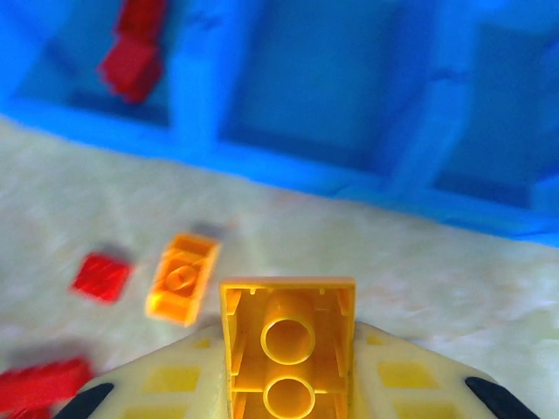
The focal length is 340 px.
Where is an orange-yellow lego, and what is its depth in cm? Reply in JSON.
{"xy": [175, 296], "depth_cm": 23.8}
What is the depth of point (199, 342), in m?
0.08
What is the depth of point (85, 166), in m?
0.29
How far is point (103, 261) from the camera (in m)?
0.26
